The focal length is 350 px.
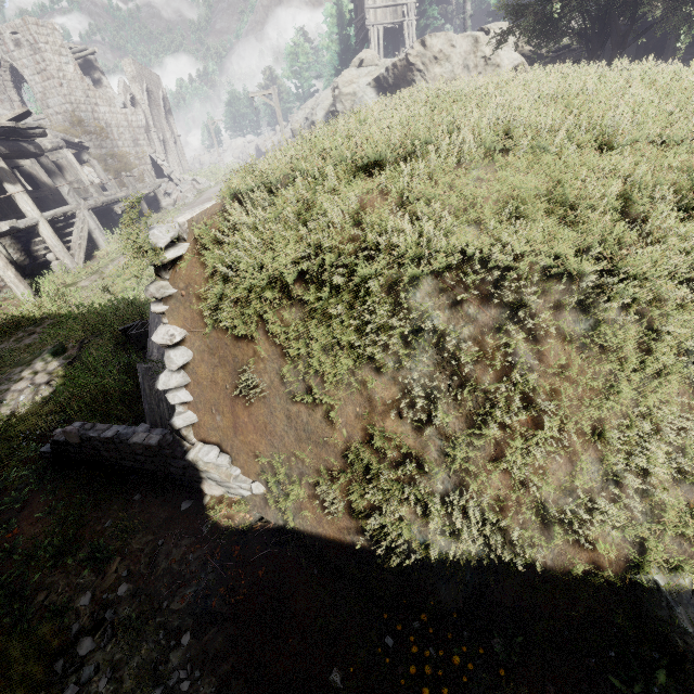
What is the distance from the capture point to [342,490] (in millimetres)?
3357

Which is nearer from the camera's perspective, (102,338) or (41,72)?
(102,338)

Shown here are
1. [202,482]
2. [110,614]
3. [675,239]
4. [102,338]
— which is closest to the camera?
[675,239]

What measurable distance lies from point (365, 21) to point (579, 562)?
3220 centimetres

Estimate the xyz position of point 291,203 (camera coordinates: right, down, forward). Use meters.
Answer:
(-0.51, -1.32, 3.19)

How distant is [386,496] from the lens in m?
3.02

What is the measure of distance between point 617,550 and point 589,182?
108 inches

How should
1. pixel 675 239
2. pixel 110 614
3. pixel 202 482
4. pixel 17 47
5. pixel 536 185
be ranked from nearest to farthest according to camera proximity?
1. pixel 675 239
2. pixel 536 185
3. pixel 110 614
4. pixel 202 482
5. pixel 17 47

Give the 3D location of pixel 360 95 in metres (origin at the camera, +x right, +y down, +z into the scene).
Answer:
(0.77, -14.24, 19.69)

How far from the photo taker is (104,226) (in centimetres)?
1816

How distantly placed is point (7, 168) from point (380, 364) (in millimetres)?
15205

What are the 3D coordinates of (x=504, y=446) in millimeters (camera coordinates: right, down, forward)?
(1254, 789, 2758)

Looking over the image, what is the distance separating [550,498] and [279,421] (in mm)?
2471

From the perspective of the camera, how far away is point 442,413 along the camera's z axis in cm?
286

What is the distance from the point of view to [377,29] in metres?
24.2

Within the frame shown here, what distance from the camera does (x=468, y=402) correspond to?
2.75 metres

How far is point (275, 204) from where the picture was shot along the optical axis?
3.34m

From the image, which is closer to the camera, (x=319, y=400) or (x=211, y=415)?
(x=319, y=400)

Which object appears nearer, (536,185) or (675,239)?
(675,239)

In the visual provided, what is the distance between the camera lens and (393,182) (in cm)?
297

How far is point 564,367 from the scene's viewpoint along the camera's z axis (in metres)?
2.62

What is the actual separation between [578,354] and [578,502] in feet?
3.54

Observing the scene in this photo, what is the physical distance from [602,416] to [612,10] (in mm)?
14002
